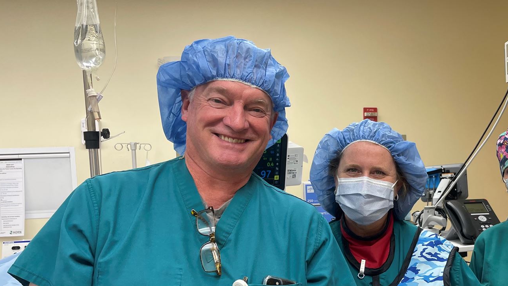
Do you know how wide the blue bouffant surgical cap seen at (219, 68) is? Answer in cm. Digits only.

24

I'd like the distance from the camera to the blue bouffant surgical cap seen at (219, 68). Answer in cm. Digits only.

134

